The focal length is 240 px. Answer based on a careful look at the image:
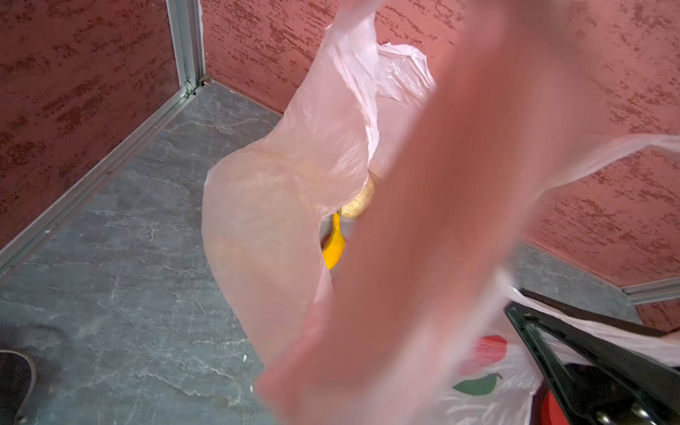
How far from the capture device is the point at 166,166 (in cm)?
33.6

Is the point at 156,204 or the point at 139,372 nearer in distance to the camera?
the point at 139,372

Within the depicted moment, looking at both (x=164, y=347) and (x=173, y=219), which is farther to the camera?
(x=173, y=219)

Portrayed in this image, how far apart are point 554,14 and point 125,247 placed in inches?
22.45

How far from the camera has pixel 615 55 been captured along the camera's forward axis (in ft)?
0.997

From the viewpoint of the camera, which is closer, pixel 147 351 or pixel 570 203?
pixel 147 351

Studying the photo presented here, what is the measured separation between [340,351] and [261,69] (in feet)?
1.534

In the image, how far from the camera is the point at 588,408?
14.5 centimetres

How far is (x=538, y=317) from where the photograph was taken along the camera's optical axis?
0.511 ft

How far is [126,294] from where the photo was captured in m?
0.255

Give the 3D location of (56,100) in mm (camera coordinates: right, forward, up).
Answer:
(-312, 264, 115)

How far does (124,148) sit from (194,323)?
29.3cm

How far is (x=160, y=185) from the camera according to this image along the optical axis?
0.321m

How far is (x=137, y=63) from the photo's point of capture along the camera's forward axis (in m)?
0.349

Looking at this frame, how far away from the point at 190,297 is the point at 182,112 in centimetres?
27.8

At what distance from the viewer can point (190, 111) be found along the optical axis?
15.46 inches

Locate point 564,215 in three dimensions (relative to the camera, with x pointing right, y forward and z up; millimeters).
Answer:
(492, 517, -9)
